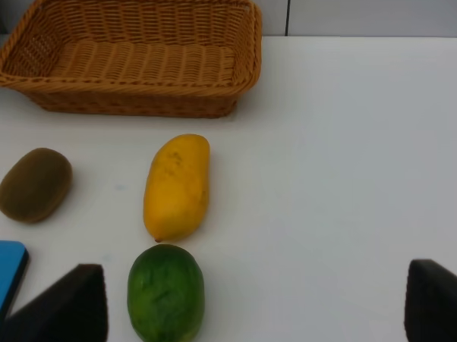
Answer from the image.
Left of the end effector or right of it, where's the mango near (176, 185)?
Left
Give the along-axis distance from the fingertip plane to the tan basket near (130, 98).
15.0 inches
Do we move right or left to line up with the tan basket near (130, 98)?
Left
